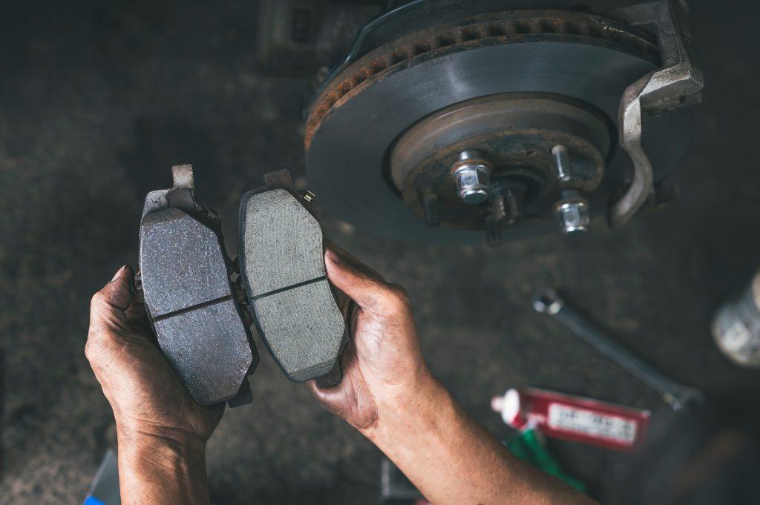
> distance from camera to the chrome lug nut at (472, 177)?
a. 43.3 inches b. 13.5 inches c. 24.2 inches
c
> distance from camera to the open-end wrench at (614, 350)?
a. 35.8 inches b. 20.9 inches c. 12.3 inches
a
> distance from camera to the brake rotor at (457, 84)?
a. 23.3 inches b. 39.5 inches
a
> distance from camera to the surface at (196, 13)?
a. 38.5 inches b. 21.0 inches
a
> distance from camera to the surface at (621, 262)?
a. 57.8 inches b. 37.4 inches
b
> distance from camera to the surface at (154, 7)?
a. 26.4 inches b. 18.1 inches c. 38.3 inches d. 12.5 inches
c
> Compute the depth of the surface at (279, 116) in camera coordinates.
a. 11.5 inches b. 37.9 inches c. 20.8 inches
b
